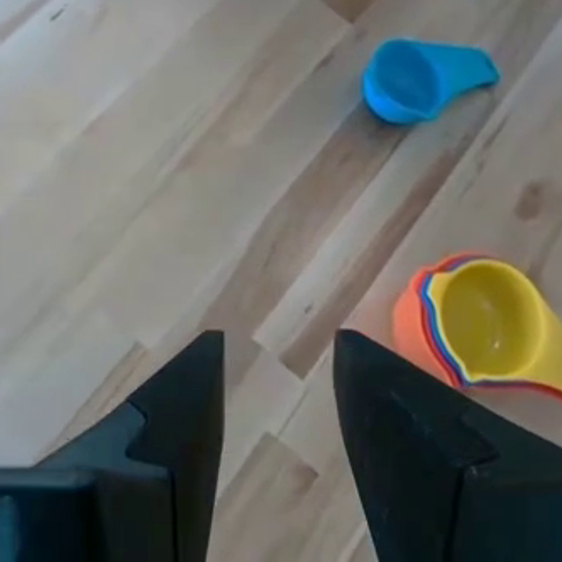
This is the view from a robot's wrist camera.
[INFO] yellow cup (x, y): column 501, row 329
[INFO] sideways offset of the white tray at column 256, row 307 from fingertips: not found
